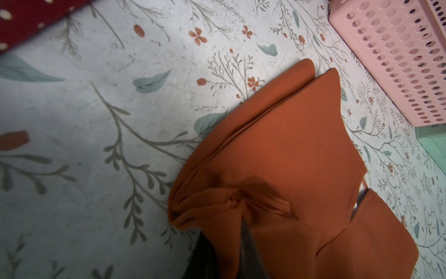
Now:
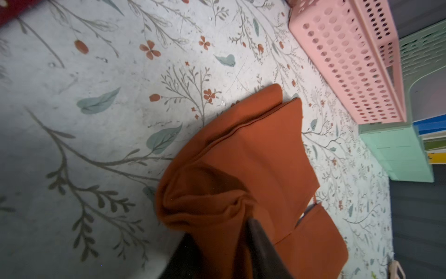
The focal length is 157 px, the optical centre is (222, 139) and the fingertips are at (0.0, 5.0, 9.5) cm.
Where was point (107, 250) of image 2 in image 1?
[155, 235]
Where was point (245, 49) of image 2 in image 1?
[286, 39]
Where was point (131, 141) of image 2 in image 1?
[179, 122]
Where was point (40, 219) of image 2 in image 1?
[96, 192]
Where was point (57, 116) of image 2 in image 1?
[116, 93]
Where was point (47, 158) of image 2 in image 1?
[105, 132]
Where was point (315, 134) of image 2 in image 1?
[365, 133]
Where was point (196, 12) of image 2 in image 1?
[239, 3]
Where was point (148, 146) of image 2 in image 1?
[195, 130]
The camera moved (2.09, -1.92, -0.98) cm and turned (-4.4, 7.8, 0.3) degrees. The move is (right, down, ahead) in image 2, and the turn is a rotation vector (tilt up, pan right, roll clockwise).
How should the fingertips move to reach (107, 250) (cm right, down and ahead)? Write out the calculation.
Match in image 1: (155, 235)
Lens distortion: small
With the camera's turn undone = (155, 235) rotated by (4.4, -7.8, -0.3) degrees = (132, 225)
Shift in x = 132 - 107 = 25 px
Pixels from centre = 132 - 222 = -90 px
Depth = (focal length * move right - pixels from centre * move ahead) / shift = (157 * 2.09 - (-90) * (-0.98)) / 25 = (328.13 - 88.2) / 25 = 239.93 / 25 = 9.6 cm
Right of the camera ≈ -7.1 cm
Down from the camera ≈ 6.4 cm
From the fingertips = (right, down, depth) - fingertips = (-7.1, 6.4, 9.6) - (0.0, 5.0, 9.5) = (-7.1, 1.4, 0.1) cm
Would the fingertips close on that exact spot? no
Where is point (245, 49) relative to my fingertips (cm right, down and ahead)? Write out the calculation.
Match in image 1: (286, 39)
Lens distortion: small
With the camera's turn undone = (286, 39) rotated by (4.4, -7.8, -0.3) degrees = (264, 26)
Shift in y = 26 - 49 = -23 px
Pixels from centre = 26 - 139 = -113 px
Depth = (focal length * move down - pixels from centre * move ahead) / shift = (157 * (-1.92) - (-113) * (-0.98)) / (-23) = (-301.44 - 110.74) / (-23) = -412.18 / (-23) = 17.9 cm
Right of the camera ≈ 2.7 cm
Down from the camera ≈ -9.6 cm
From the fingertips = (right, down, depth) - fingertips = (2.7, -9.6, 17.9) - (0.0, 5.0, 9.5) = (2.7, -14.6, 8.4) cm
Would the fingertips close on that exact spot? no
